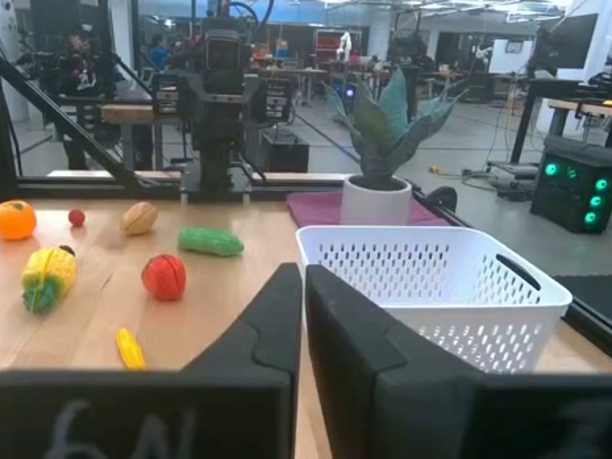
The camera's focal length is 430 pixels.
Query: Would you say the yellow toy pineapple at 48,276 is less than 20 cm from the gripper's fingertips?
Result: No.
